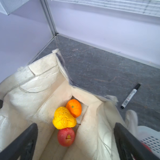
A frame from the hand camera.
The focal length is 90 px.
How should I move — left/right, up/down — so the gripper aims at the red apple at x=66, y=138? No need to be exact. 3 cm to the left; 23 cm down.
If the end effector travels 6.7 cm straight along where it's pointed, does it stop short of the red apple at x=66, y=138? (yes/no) Yes.
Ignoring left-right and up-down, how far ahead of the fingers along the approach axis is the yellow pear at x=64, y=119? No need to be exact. Approximately 15 cm.
